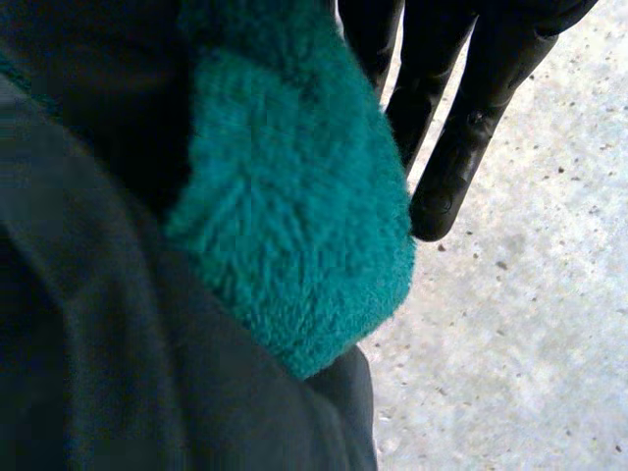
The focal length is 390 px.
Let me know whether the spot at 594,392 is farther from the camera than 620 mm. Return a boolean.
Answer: false
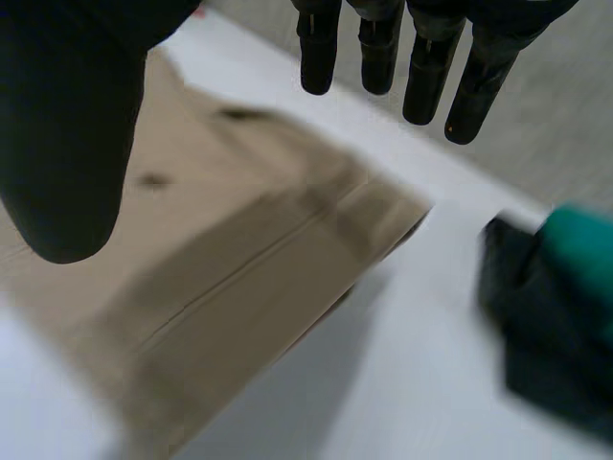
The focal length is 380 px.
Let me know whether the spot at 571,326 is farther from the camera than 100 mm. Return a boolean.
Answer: true
